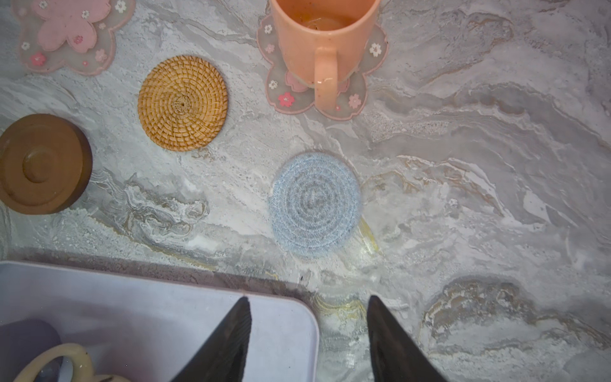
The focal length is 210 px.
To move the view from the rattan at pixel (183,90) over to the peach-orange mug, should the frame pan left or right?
Right
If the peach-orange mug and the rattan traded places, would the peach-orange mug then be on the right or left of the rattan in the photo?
Left
